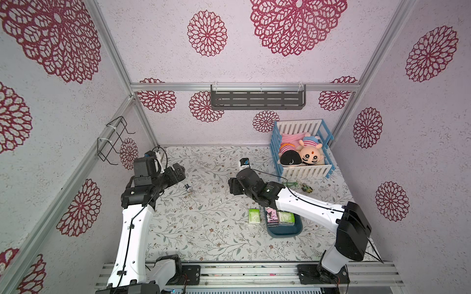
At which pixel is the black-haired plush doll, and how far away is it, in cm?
(290, 157), 101.6 cm
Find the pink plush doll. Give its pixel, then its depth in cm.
(291, 141), 113.9 cm
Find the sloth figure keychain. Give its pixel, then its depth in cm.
(307, 189), 100.9 cm
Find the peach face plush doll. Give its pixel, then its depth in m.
(309, 147), 1.042 m
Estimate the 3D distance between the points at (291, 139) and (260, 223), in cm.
55.2
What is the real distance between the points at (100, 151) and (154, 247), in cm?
47.5
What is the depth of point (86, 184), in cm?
69.9
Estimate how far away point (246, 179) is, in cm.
61.4
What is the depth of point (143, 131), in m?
1.133
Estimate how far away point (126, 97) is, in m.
0.952
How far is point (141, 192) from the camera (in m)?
0.492
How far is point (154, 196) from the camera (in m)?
0.515
